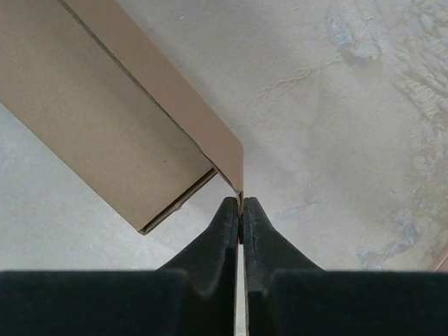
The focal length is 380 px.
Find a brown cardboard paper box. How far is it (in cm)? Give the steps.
Pixel: (20, 13)
Opposite edges: (16, 115), (118, 6)
Size in pixels = √((118 - 16)² + (115 - 6)²) = 149 px
Real size ≈ 5.9 cm
Distance = focal length · real size / size in pixels = 380 · 5.9 / 149 = 15.0 cm
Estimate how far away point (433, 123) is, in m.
0.274
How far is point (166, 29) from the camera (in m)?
0.234
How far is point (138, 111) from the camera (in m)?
0.150
